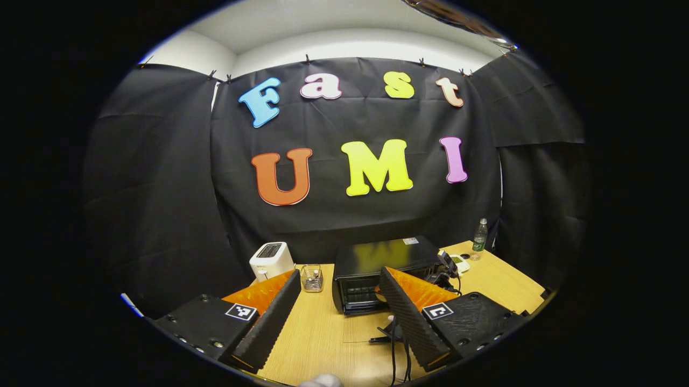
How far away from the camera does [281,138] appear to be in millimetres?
739

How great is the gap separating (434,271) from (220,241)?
0.895 m

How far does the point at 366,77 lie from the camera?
72.3 centimetres

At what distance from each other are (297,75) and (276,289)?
1072 millimetres

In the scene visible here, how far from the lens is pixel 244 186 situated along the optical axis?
2.355ft

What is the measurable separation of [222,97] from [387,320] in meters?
1.361

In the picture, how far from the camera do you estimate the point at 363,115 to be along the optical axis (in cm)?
75.1

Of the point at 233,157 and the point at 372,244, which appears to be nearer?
the point at 372,244

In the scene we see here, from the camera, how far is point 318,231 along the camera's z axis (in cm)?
74.3

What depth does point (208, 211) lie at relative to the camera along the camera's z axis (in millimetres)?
619

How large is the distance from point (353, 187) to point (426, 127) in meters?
0.535

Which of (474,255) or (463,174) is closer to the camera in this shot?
(474,255)

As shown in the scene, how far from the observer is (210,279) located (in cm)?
56.7

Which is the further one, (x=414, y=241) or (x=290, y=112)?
(x=290, y=112)

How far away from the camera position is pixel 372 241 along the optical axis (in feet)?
2.478

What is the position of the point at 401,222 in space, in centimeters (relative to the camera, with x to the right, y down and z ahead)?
(27.4, 13.4, 75.2)

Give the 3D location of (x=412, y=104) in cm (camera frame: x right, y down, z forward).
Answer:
(37.6, -56.9, 74.5)

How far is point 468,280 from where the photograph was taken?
0.414 metres

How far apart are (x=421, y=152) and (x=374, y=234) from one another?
511mm

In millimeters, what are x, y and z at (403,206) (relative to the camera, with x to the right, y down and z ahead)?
(281, 49, 754)

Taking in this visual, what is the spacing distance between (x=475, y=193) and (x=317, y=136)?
913mm
